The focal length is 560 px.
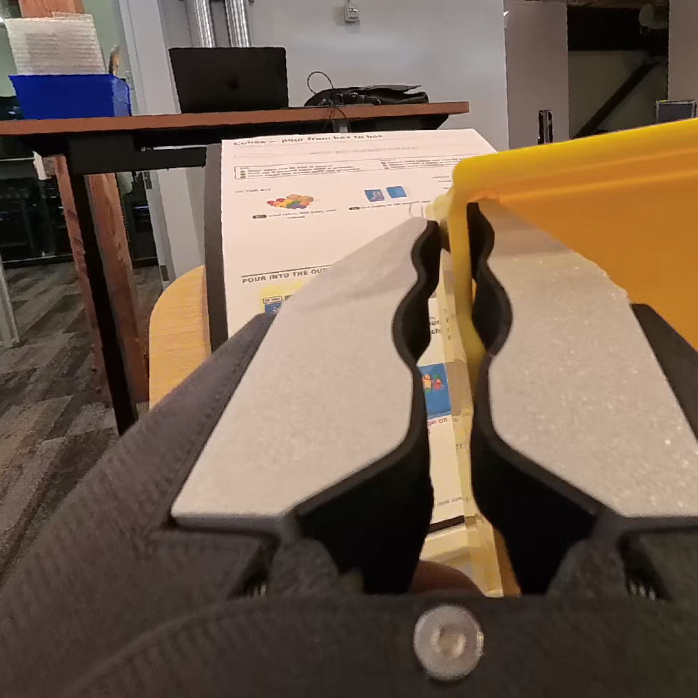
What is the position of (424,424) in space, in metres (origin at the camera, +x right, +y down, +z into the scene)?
(0.011, 0.009, 0.076)

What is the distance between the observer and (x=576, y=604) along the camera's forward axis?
5.3cm

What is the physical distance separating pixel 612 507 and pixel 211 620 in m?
0.043

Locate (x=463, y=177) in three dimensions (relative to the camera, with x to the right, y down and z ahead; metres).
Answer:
(0.026, -0.038, 0.115)

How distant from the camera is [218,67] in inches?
62.83

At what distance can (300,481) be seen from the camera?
2.86 inches

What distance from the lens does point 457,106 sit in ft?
5.017

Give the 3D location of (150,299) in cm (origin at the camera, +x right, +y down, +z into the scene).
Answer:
(-131.1, -40.6, 421.3)

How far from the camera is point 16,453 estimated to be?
2529mm

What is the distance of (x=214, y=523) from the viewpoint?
0.232 feet

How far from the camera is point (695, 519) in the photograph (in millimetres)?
60

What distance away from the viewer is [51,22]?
132.7 centimetres

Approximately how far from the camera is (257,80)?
1641mm
